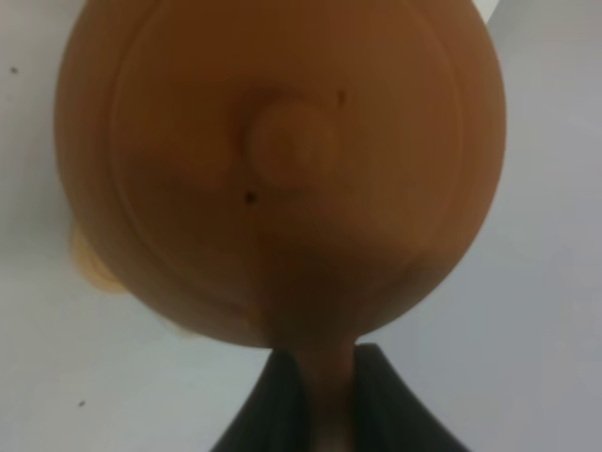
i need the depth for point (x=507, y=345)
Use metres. roughly 0.41 meters
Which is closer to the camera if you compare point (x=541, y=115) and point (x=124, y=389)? point (x=124, y=389)
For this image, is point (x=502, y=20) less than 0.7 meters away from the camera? yes
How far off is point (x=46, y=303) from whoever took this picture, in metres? roughly 0.20 meters
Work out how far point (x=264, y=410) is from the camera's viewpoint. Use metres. roughly 0.09 meters
